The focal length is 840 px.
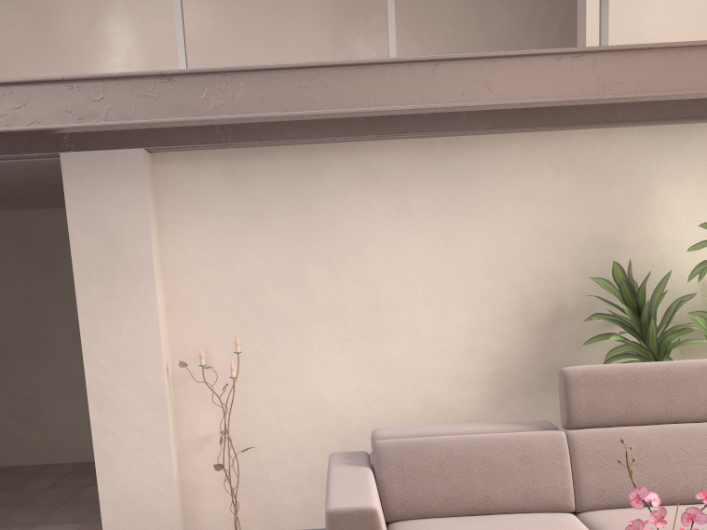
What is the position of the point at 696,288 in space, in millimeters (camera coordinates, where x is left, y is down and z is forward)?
(-1767, 125, 4449)

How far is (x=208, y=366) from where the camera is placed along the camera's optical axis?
4.33 metres

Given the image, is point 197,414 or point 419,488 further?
point 197,414

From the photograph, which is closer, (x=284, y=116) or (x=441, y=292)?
(x=284, y=116)

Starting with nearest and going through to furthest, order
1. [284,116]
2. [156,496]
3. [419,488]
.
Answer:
[419,488], [284,116], [156,496]

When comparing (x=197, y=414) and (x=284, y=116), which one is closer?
(x=284, y=116)

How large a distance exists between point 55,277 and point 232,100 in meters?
3.68

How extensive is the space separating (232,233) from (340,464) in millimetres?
1474

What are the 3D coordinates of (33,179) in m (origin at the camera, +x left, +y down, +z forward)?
(1.85, -0.48, 5.10)

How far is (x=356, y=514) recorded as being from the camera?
2769 millimetres

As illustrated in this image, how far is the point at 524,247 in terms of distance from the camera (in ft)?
14.6

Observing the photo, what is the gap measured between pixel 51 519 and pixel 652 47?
412 cm

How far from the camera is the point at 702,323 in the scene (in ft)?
12.5

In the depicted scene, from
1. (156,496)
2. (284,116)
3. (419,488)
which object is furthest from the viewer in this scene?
(156,496)

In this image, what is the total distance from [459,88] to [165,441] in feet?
7.14

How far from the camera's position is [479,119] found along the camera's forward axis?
175 inches

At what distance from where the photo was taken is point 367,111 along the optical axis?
371 centimetres

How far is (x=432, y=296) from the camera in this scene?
4.43m

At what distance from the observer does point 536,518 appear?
3.20 m

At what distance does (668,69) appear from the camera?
3.75 m

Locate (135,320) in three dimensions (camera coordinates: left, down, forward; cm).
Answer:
(108, 28, 423)

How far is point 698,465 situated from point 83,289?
2950 millimetres

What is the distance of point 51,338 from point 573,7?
180 inches
